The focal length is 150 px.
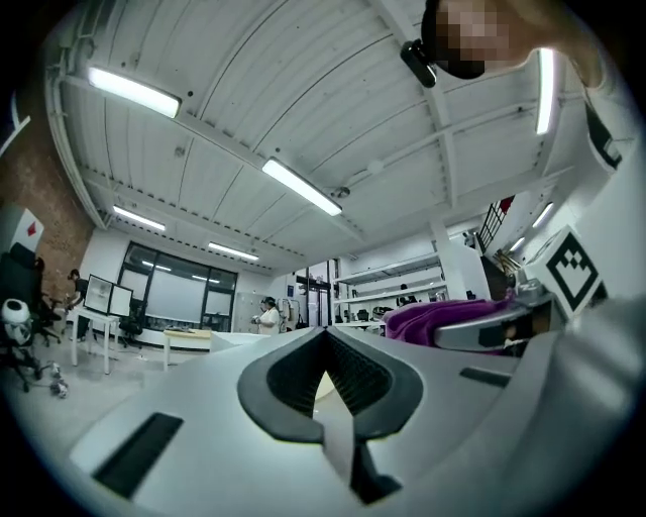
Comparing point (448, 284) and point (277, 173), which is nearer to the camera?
point (277, 173)

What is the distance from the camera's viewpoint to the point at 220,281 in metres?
4.436

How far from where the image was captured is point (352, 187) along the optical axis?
84.33 inches

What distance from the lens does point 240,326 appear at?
12.632 feet

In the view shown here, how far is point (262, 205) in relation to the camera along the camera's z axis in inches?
96.87

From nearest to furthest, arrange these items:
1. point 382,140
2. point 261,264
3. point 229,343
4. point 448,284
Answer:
point 229,343
point 382,140
point 448,284
point 261,264

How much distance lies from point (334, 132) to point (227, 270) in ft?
16.577

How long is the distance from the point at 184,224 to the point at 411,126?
4.474 m

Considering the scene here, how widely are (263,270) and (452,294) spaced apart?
212.15 inches

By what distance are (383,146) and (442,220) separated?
5.781ft

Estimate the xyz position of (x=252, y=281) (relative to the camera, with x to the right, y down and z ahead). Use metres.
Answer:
(-2.481, 0.942, 5.037)

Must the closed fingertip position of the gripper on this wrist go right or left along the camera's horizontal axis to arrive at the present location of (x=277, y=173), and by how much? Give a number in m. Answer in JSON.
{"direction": "left", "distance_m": 0.496}

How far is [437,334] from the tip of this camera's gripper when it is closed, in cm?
11.7

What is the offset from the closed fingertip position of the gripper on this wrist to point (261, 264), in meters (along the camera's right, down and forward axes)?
(-2.163, 0.282, 5.007)

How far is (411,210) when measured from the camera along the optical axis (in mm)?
2592

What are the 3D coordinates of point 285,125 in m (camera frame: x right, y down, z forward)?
(-0.405, -1.367, 1.305)

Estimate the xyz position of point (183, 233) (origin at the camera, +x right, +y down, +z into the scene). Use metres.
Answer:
(-3.591, -0.532, 3.074)

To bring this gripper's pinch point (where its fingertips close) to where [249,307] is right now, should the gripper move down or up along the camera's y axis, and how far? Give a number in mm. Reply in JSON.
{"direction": "down", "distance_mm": 1555}

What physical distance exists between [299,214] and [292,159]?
109.0 centimetres

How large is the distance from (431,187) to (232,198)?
3.243 metres

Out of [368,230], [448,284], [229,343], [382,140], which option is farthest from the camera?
[368,230]

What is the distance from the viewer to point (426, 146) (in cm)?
143.8

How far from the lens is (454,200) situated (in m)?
1.997

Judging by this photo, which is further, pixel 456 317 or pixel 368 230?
pixel 368 230

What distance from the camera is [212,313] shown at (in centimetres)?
395.5

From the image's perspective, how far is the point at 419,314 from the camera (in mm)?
156

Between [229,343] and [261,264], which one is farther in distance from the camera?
[261,264]
